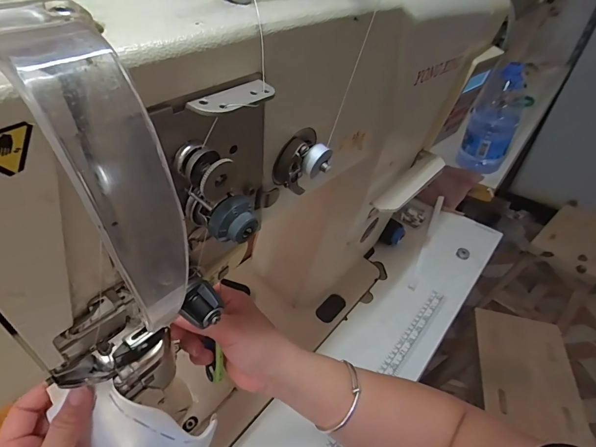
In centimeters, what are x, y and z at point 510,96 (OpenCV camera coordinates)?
(46.6, -27.7, 78.8)

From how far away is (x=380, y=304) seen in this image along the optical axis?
559 millimetres

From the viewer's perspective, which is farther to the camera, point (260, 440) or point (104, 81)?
point (260, 440)

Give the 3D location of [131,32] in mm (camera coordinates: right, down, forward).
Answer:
(-53, -61, 115)

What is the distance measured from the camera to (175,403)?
0.41 metres

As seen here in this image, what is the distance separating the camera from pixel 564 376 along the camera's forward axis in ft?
2.58

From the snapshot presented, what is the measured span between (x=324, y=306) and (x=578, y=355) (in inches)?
47.92

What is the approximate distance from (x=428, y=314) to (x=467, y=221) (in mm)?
247

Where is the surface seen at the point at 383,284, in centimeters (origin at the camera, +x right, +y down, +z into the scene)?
(14.1, 10.0, 59.6)

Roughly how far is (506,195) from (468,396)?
1297mm

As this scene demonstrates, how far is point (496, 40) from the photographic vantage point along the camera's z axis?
42.5 cm

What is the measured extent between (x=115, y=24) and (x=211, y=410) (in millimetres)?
422

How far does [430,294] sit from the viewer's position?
0.58m

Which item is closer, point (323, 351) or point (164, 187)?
point (164, 187)

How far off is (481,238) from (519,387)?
35.2 centimetres

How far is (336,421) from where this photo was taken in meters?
0.32

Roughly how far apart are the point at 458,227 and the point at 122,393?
0.62 m

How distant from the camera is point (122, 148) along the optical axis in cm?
9.1

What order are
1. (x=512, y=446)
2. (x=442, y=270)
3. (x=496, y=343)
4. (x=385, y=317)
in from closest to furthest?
(x=512, y=446) < (x=385, y=317) < (x=442, y=270) < (x=496, y=343)

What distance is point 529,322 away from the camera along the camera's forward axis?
852 millimetres

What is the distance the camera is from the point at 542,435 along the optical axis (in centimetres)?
67.9

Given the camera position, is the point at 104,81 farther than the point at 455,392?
No

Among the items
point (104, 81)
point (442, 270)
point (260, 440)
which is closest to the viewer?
point (104, 81)
